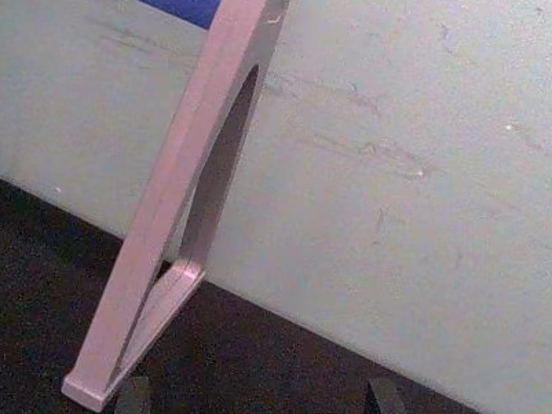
Which has the larger depth value, the point at (139, 267) or the point at (51, 101)? the point at (51, 101)
What is the distance between the camera and the point at (91, 134)? 437 mm
How far does the camera sit from the point at (167, 175)? 266 mm
Quick one: depth of the point at (409, 172)? 392 mm
How far are the point at (91, 134) and the point at (139, 267) from each other? 206 mm
